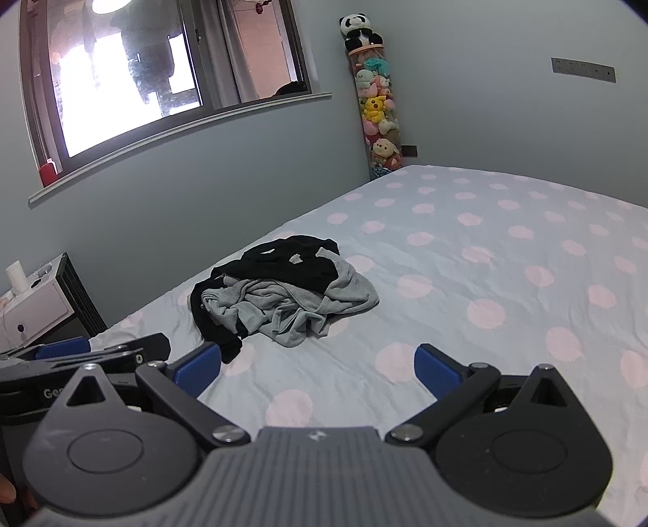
Looking at this photo, what's the depth of point (277, 314) (meters)?
Answer:
About 0.5 m.
Would you say point (421, 53) is behind point (344, 58), depth-wise, from the camera's view? Reply YES or NO.
Answer:
NO
What is the distance between point (344, 58) and point (277, 314), measured point to point (meters)?
Answer:
About 2.0 m, straight-line.
does point (329, 86) sit closer to the lens than point (227, 150) does
Reply YES or NO.
Answer:
NO
